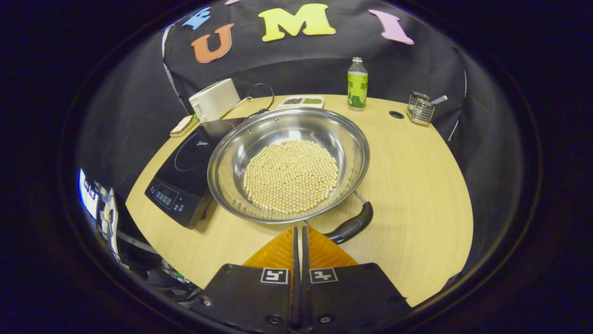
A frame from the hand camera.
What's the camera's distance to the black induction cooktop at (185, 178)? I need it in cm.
25.2cm.
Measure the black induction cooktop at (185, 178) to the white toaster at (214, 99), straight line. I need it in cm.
41.8cm.
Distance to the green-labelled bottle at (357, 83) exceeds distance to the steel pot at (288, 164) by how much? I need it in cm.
6.9cm.
